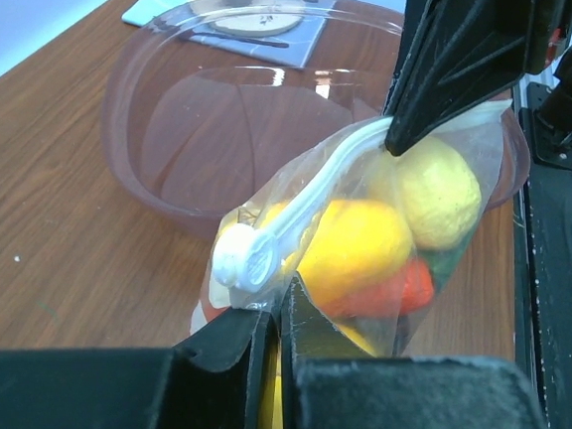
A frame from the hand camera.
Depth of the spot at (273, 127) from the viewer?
20.6 inches from the camera.
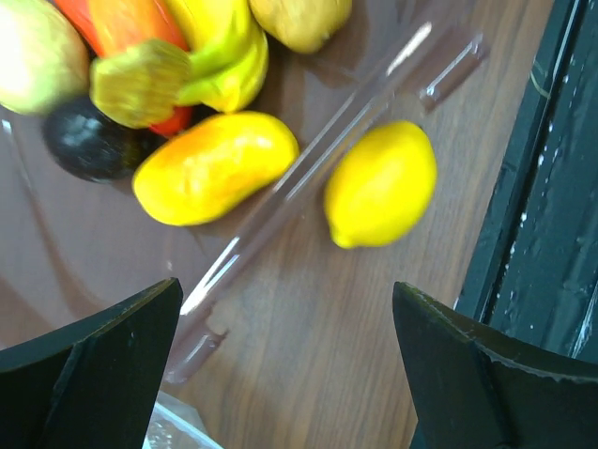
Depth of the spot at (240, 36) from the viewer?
8.6 inches from the camera.
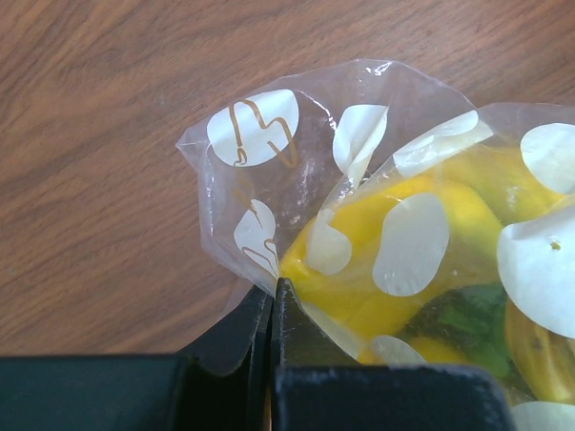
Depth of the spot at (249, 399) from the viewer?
2.4 inches from the camera.
